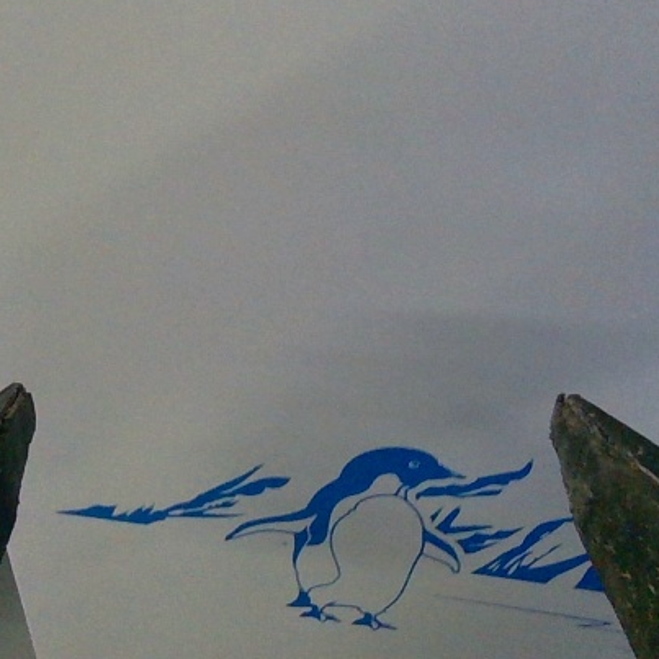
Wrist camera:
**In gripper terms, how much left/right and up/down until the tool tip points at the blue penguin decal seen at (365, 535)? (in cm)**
right 5.1 cm; down 17.8 cm

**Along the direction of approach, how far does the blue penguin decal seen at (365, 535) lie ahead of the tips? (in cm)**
11.8 cm

